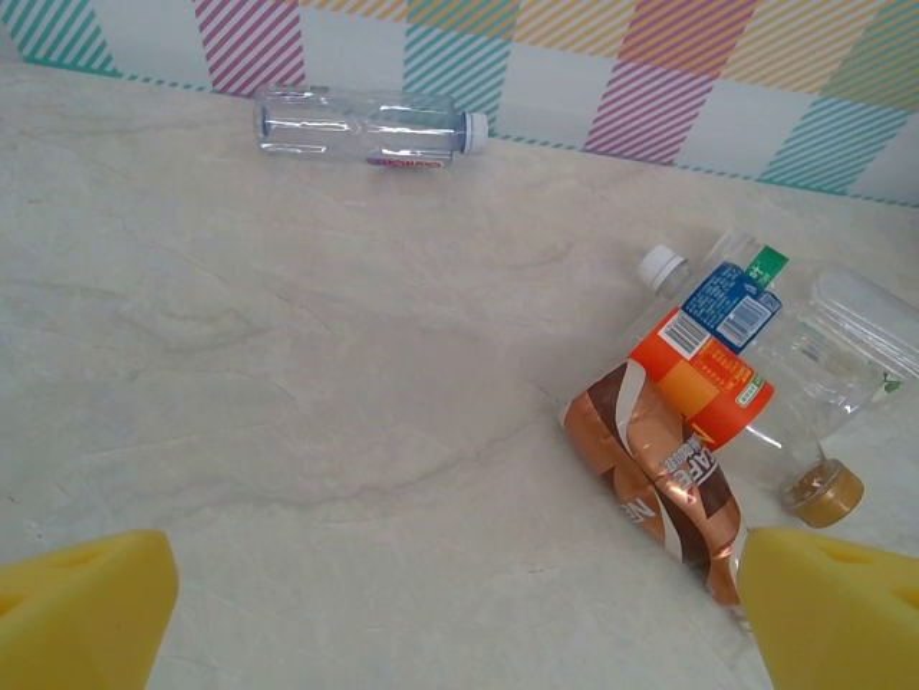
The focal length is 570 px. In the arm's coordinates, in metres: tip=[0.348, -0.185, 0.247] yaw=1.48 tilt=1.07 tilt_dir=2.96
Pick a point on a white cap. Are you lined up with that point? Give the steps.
White cap: pixel (662, 259)
Going straight down, the gripper lands at: (381, 675)
Error right in the picture ≈ 0.175 m
Error up in the picture ≈ 0.247 m
Picture right, in the arm's axes = (cos(yaw), sin(yaw)) = (cos(1.48), sin(1.48)) = (0.091, 0.996)
Picture up, in the arm's axes = (-sin(yaw), cos(yaw)) = (-0.996, 0.091)
Move = error right × picture right + error up × picture up = 0.175 × (0.091, 0.996) + 0.247 × (-0.996, 0.091) = (-0.230, 0.197) m
Target = tip + move = (0.348, -0.185) + (-0.230, 0.197) = (0.118, 0.012) m
Length of the move = √((-0.230)² + 0.197²) = 0.303 m
Lined up (within 0.02 m)? 0.303 ≥ 0.02, so no
